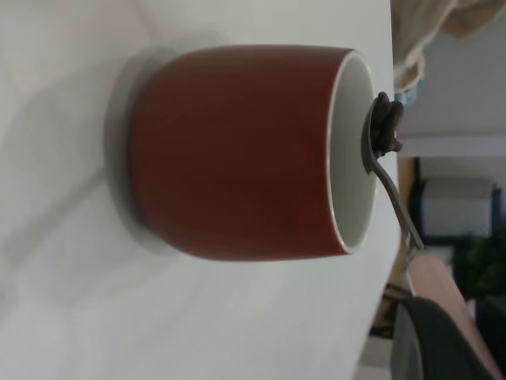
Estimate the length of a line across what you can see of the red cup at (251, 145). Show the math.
Actual span ≈ 8.8 cm
Opposite edges: (250, 46), (254, 260)
Apparent span = √((254 − 250)² + (260 − 46)²) = 214 px
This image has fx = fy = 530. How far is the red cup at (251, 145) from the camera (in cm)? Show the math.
Depth = focal length × actual span ÷ apparent span = 530 × 8.8 ÷ 214 = 21.8 cm
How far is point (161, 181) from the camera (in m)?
0.215
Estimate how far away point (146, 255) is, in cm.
24.4
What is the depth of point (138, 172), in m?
0.219
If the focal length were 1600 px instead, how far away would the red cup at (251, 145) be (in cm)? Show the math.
Depth = focal length × actual span ÷ apparent span = 1600 × 8.8 ÷ 214 = 65.8 cm
